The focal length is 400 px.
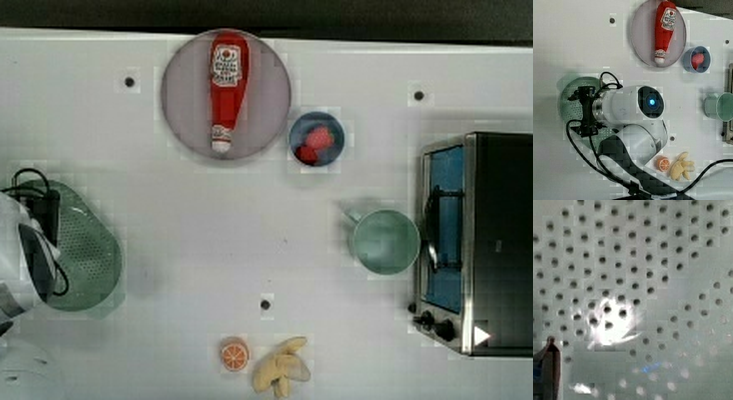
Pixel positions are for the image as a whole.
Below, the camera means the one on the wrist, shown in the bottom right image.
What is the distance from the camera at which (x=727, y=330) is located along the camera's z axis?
0.201 m

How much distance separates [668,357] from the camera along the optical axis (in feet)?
0.649

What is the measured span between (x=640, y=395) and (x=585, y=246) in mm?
76

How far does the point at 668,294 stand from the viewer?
0.196 m

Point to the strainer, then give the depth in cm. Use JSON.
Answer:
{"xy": [618, 250], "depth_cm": 19.1}

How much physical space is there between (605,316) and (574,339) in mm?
18

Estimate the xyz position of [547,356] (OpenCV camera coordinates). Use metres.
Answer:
(-0.030, 0.020, 0.141)

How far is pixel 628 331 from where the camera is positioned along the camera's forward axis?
0.638 ft

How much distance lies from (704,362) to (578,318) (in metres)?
0.064

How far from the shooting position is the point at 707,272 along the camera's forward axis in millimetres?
198

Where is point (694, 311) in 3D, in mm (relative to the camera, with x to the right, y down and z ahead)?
(29, 5, 199)

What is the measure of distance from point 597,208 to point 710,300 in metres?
0.069

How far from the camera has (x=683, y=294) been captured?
19.7cm

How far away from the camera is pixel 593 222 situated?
186 millimetres

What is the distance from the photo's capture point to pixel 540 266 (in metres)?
0.185
